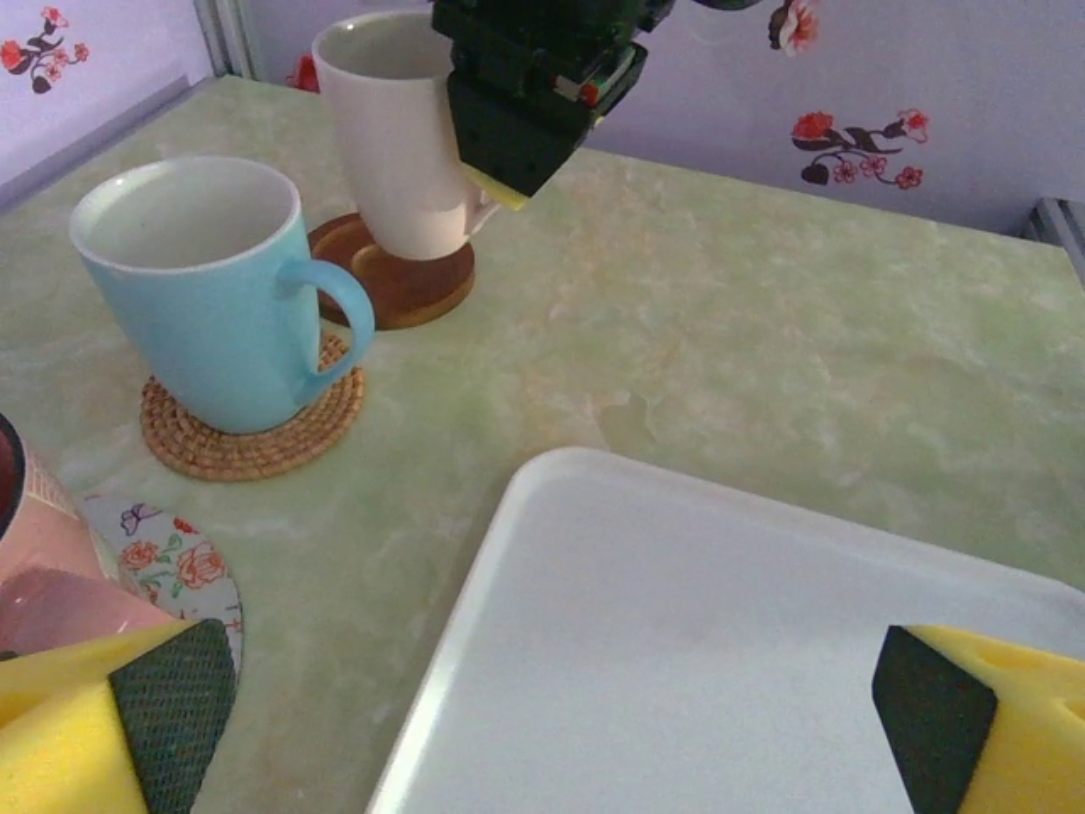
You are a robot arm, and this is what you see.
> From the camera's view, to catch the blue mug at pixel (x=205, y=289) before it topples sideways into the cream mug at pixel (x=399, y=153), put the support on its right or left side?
Right
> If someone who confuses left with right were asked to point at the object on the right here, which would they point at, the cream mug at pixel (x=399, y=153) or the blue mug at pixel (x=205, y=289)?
The blue mug
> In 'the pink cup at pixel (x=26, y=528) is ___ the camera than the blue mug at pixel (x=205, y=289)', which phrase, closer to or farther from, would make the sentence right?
Closer to
